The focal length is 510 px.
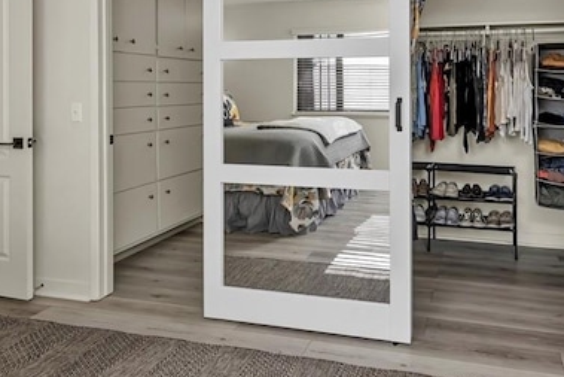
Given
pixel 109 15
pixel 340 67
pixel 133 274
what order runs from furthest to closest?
pixel 133 274 > pixel 109 15 > pixel 340 67

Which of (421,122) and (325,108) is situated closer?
(325,108)

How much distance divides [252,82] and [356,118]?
617 millimetres

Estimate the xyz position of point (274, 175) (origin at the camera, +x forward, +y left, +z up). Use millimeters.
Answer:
(2807, 33, 77)

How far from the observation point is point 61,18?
10.8 ft

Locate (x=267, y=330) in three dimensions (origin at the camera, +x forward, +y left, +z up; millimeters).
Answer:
(2875, 68, -752)

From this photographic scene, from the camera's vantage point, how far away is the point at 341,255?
2810 millimetres

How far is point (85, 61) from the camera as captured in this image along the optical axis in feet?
10.7

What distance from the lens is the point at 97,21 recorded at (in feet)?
10.5

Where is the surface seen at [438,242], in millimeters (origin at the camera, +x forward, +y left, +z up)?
(4303, -1334, -455)

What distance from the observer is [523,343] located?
256 cm

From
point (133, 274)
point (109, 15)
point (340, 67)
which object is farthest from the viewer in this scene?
point (133, 274)

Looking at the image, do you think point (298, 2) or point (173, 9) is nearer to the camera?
point (298, 2)

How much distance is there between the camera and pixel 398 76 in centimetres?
250

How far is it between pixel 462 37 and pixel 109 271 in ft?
10.4

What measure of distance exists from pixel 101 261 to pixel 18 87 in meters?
1.18

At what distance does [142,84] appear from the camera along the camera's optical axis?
4189 mm

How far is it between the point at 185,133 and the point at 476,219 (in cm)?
270

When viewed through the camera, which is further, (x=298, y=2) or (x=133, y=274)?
(x=133, y=274)

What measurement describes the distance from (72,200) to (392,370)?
2204mm

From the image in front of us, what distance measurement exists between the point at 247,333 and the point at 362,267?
27.5 inches

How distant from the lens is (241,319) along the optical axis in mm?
2955

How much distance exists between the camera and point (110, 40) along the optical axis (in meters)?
3.30
